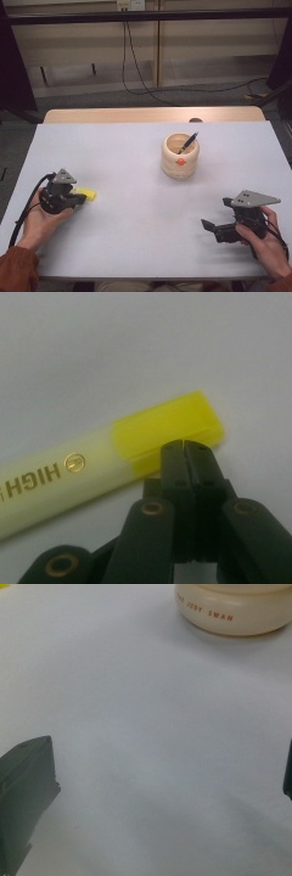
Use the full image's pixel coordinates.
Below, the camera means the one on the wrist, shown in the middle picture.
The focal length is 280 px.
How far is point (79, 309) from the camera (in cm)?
14.3
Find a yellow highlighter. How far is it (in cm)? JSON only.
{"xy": [57, 484], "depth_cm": 9.9}
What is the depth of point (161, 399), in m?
0.124
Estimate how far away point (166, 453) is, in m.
0.088
